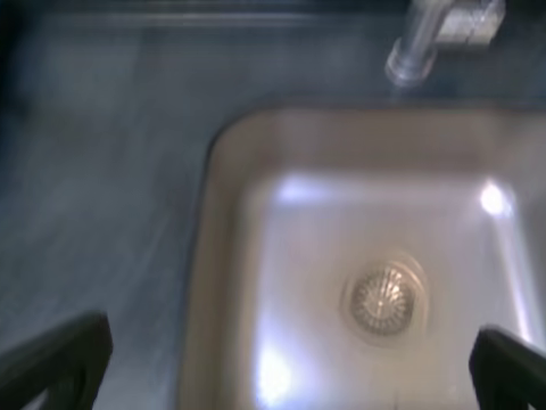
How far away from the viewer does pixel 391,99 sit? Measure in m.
Measured from the camera, pixel 391,99 is 0.386 meters away.

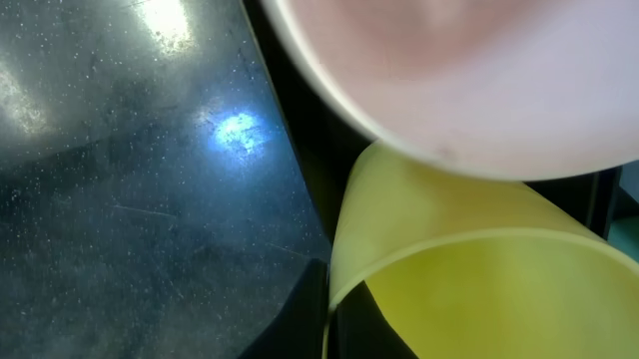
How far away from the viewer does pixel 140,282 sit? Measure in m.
Measured from the camera, pixel 140,282 is 0.180 meters away.

